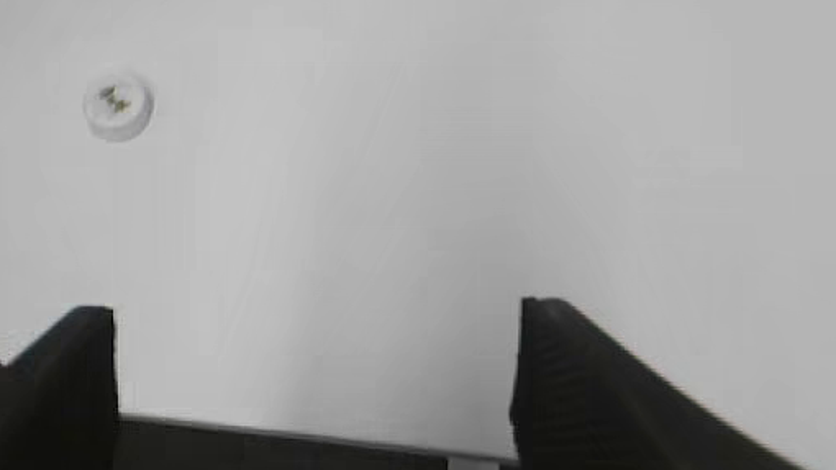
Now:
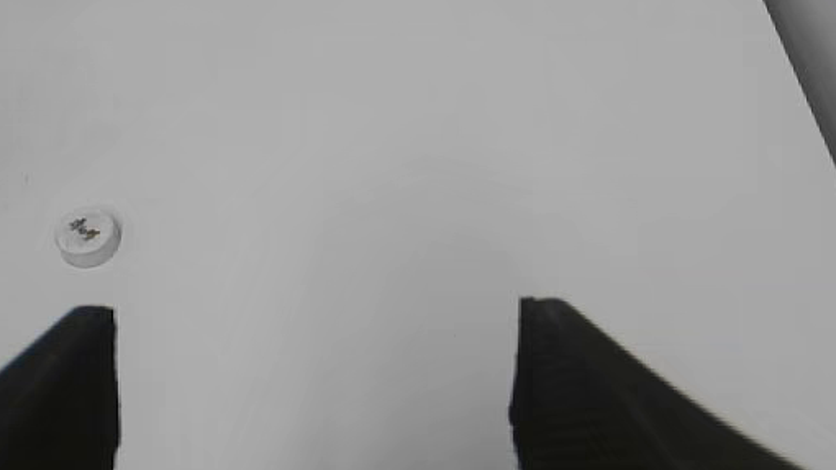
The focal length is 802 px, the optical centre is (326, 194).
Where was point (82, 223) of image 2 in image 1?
[111, 92]
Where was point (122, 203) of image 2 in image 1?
[151, 71]
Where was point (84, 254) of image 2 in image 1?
[112, 128]
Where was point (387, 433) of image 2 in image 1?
[406, 346]
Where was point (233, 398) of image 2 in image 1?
[252, 294]
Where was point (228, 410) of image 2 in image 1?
[246, 305]
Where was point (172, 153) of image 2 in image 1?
[207, 20]
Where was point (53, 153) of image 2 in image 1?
[79, 7]
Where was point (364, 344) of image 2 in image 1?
[392, 252]
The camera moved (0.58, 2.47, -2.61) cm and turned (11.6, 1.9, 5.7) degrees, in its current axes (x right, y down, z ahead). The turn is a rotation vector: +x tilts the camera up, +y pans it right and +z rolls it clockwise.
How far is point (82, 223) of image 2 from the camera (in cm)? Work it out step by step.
Same point in image 1: (111, 92)
Lens distortion: small
Corrected for the turn = (111, 92) rotated by (-11.6, -1.9, -5.7) degrees = (82, 278)
Parallax in y = 278 − 223 = 55 px
Pixels from centre = 278 − 194 = 84 px
Depth = (focal length × move down − pixels from centre × move ahead) ÷ parallax = (802 × 2.47 − 84 × (-2.61)) ÷ 55 = (1980.94 − (-219.24)) ÷ 55 = 2200.18 ÷ 55 = 40.0 cm
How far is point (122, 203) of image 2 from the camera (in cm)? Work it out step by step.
Same point in image 1: (151, 71)
Lens distortion: small
Corrected for the turn = (151, 71) rotated by (-11.6, -1.9, -5.7) degrees = (121, 253)
Parallax in y = 253 − 203 = 50 px
Pixels from centre = 253 − 194 = 59 px
Depth = (focal length × move down − pixels from centre × move ahead) ÷ parallax = (802 × 2.47 − 59 × (-2.61)) ÷ 50 = (1980.94 − (-153.99)) ÷ 50 = 2134.93 ÷ 50 = 42.7 cm
